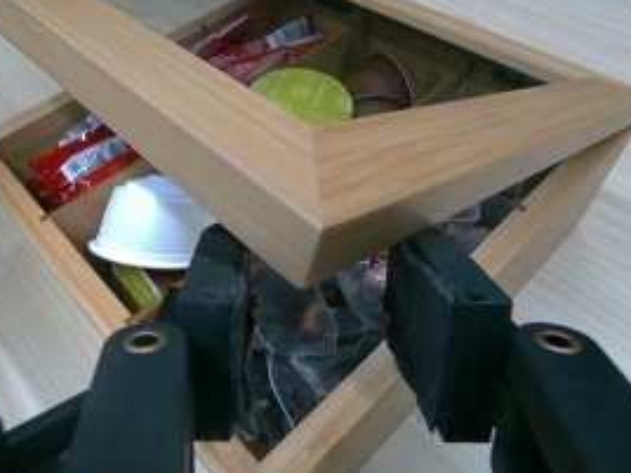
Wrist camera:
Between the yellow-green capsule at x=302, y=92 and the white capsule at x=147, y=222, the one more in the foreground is the white capsule.
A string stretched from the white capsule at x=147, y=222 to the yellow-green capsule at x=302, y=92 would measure 102 millimeters.
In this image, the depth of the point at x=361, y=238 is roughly 83 millimeters.
